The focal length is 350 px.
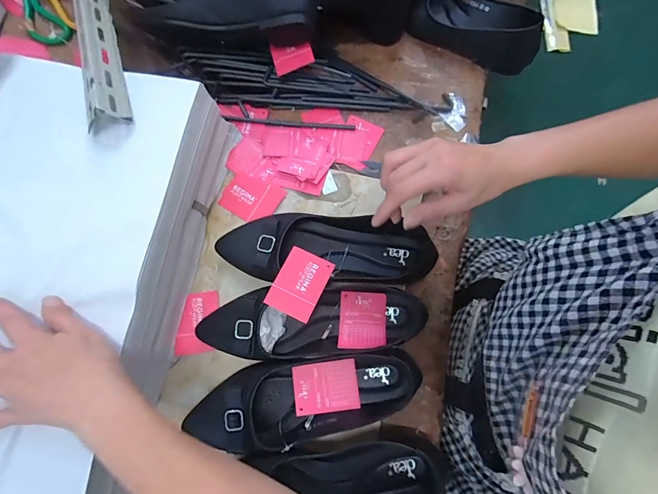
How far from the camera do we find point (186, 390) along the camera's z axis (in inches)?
16.45

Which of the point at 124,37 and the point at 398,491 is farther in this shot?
the point at 124,37

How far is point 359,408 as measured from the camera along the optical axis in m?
0.393

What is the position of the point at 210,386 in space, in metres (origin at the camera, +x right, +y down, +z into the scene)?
(-0.142, 0.167, 0.416)

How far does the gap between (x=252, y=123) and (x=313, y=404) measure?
39.0cm

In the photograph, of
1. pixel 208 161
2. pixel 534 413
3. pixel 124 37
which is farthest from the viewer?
pixel 124 37

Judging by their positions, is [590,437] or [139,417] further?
[139,417]

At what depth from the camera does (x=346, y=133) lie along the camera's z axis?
50.2 cm

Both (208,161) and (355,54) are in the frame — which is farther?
(355,54)

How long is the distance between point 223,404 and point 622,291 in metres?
0.366

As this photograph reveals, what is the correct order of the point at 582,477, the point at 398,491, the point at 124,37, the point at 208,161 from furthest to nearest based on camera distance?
the point at 124,37, the point at 208,161, the point at 398,491, the point at 582,477

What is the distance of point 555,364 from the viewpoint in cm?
24.5

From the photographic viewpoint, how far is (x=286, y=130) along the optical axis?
1.639ft

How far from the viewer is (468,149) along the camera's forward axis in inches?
12.56

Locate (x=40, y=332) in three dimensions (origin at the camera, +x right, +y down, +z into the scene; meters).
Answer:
(-0.258, 0.076, 0.310)

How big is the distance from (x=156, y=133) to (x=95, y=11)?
0.630 ft

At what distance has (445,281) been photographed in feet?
1.478

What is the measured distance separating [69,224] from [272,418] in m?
0.303

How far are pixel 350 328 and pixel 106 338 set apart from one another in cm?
25.2

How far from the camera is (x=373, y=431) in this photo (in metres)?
0.387

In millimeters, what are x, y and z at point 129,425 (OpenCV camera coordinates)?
(-150, 134, 260)

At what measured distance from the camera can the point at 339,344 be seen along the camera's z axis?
39.9 centimetres

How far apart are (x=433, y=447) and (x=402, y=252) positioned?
22.2 cm
